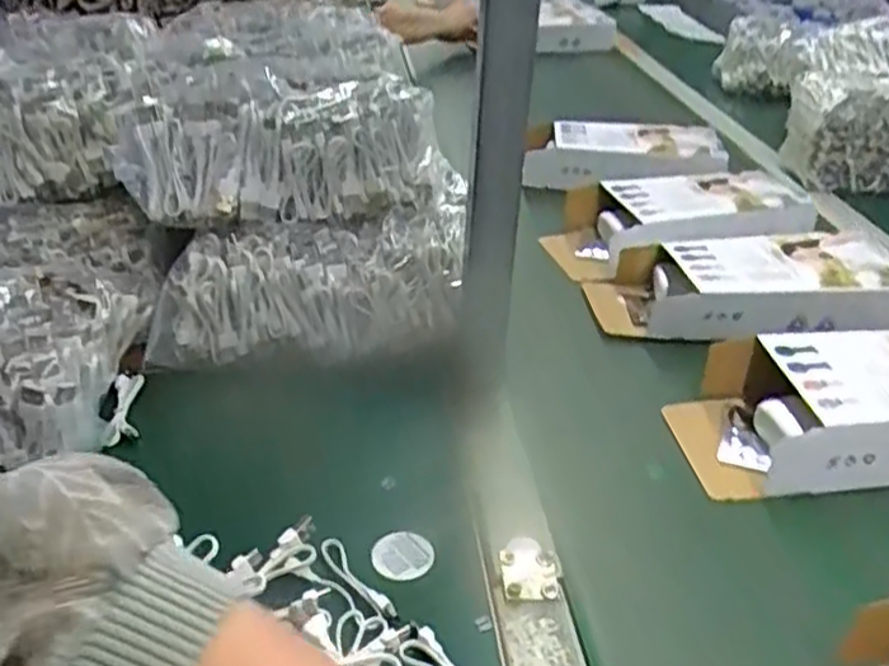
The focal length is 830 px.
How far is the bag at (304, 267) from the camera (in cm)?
60.6
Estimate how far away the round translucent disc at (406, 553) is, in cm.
46.7
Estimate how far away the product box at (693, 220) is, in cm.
81.7
